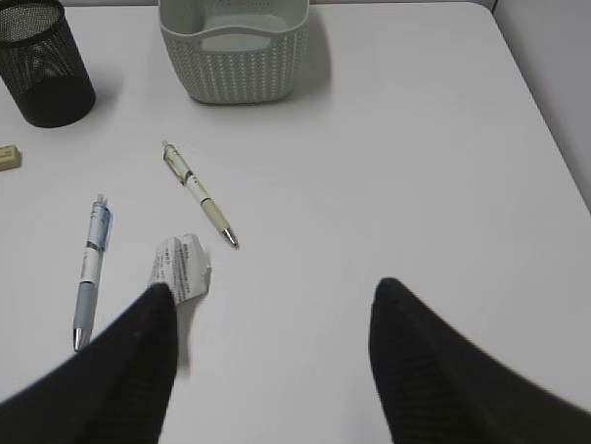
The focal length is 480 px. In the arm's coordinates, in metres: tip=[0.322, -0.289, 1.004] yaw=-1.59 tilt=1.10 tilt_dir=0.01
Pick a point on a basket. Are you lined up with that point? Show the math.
Basket: pixel (235, 51)
Where the gripper would land if lowered straight down: below the picture
Gap right in the picture ≈ -0.037 m
Gap up in the picture ≈ 0.343 m
Picture right, in the arm's axes = (cos(yaw), sin(yaw)) = (cos(-1.59), sin(-1.59)) = (-0.019, -1.000)
Picture up, in the arm's axes = (-sin(yaw), cos(yaw)) = (1.000, -0.019)
Move = gap right × picture right + gap up × picture up = -0.037 × (-0.019, -1.000) + 0.343 × (1.000, -0.019) = (0.344, 0.030) m
Goal = tip + move = (0.322, -0.289) + (0.344, 0.030) = (0.666, -0.259) m
Length of the move = √(0.344² + 0.030²) = 0.345 m
Lined up (within 0.02 m)? 0.345 ≥ 0.02, so no
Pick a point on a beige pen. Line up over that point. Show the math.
Beige pen: pixel (174, 161)
Where the gripper would land if lowered straight down: below the picture
Gap right in the picture ≈ -0.099 m
Gap up in the picture ≈ 0.273 m
Picture right, in the arm's axes = (cos(yaw), sin(yaw)) = (cos(-1.59), sin(-1.59)) = (-0.019, -1.000)
Picture up, in the arm's axes = (-sin(yaw), cos(yaw)) = (1.000, -0.019)
Move = gap right × picture right + gap up × picture up = -0.099 × (-0.019, -1.000) + 0.273 × (1.000, -0.019) = (0.275, 0.094) m
Goal = tip + move = (0.322, -0.289) + (0.275, 0.094) = (0.597, -0.195) m
Length of the move = √(0.275² + 0.094²) = 0.291 m
Lined up before moving (within 0.02 m)? 0.291 ≥ 0.02, so no
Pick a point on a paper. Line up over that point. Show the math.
Paper: pixel (181, 262)
Where the gripper would land if lowered straight down: below the picture
Gap right in the picture ≈ -0.076 m
Gap up in the picture ≈ 0.144 m
Picture right, in the arm's axes = (cos(yaw), sin(yaw)) = (cos(-1.59), sin(-1.59)) = (-0.019, -1.000)
Picture up, in the arm's axes = (-sin(yaw), cos(yaw)) = (1.000, -0.019)
Move = gap right × picture right + gap up × picture up = -0.076 × (-0.019, -1.000) + 0.144 × (1.000, -0.019) = (0.145, 0.073) m
Goal = tip + move = (0.322, -0.289) + (0.145, 0.073) = (0.467, -0.216) m
Length of the move = √(0.145² + 0.073²) = 0.162 m
Lined up before moving (within 0.02 m)? 0.162 ≥ 0.02, so no
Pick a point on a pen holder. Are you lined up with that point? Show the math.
Pen holder: pixel (57, 102)
Where the gripper would land if lowered straight down: below the picture
Gap right in the picture ≈ -0.218 m
Gap up in the picture ≈ 0.337 m
Picture right, in the arm's axes = (cos(yaw), sin(yaw)) = (cos(-1.59), sin(-1.59)) = (-0.019, -1.000)
Picture up, in the arm's axes = (-sin(yaw), cos(yaw)) = (1.000, -0.019)
Move = gap right × picture right + gap up × picture up = -0.218 × (-0.019, -1.000) + 0.337 × (1.000, -0.019) = (0.341, 0.212) m
Goal = tip + move = (0.322, -0.289) + (0.341, 0.212) = (0.663, -0.077) m
Length of the move = √(0.341² + 0.212²) = 0.402 m
Lined up (within 0.02 m)? 0.402 ≥ 0.02, so no
